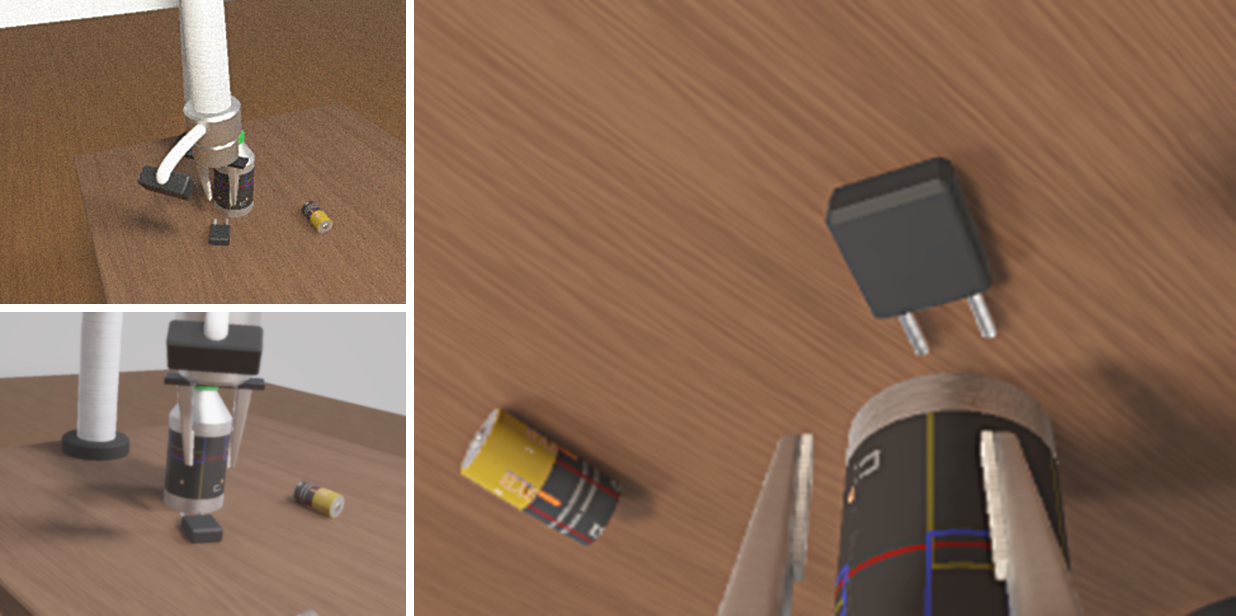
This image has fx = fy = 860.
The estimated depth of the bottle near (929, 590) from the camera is 19.3 centimetres.
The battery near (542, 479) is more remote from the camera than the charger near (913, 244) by 6.7 centimetres.
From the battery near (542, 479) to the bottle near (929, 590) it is 13.9 centimetres.
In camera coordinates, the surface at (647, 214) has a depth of 22.0 centimetres.
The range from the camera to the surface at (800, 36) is 18.5 centimetres.
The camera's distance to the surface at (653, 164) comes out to 21.0 centimetres.
